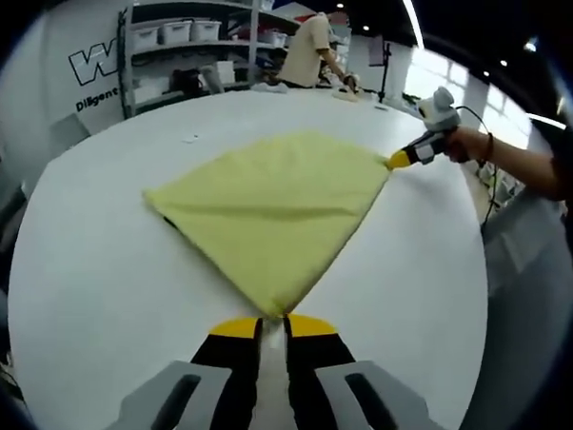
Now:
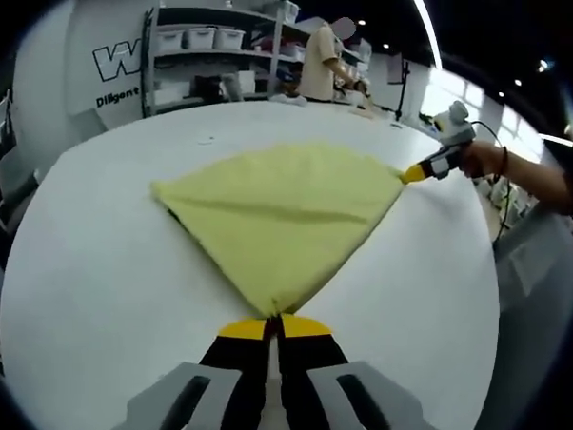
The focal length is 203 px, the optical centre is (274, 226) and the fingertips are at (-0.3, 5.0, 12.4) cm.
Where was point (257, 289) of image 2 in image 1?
[258, 289]
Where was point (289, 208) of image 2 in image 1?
[281, 207]
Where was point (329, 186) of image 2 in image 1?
[318, 180]
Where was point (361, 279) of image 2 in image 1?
[353, 271]
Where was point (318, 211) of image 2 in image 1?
[308, 208]
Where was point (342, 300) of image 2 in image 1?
[336, 294]
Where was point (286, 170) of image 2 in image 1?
[273, 166]
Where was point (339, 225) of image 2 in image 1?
[329, 220]
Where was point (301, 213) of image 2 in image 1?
[292, 210]
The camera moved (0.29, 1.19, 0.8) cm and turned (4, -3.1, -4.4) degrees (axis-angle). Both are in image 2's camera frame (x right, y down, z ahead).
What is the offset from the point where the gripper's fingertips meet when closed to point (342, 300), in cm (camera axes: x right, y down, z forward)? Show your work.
Match in image 1: (336, 294)
Lens distortion: too large to triangulate
Depth by eye ~ 13.9 cm
Right of the camera ~ 5.1 cm
Down from the camera ~ 5.5 cm
Offset = (right, down, depth) - fingertips = (5.1, 5.5, 13.9) - (-0.3, 5.0, 12.4) = (5.4, 0.5, 1.5) cm
Would the fingertips close on that exact spot? no
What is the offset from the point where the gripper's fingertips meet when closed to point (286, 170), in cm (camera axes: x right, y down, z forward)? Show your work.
Match in image 1: (273, 166)
Lens distortion: too large to triangulate
Depth by eye ~ 27.7 cm
Right of the camera ~ 1.7 cm
Down from the camera ~ -7.8 cm
Offset = (right, down, depth) - fingertips = (1.7, -7.8, 27.7) - (-0.3, 5.0, 12.4) = (2.0, -12.8, 15.3) cm
Would the fingertips close on that exact spot? no
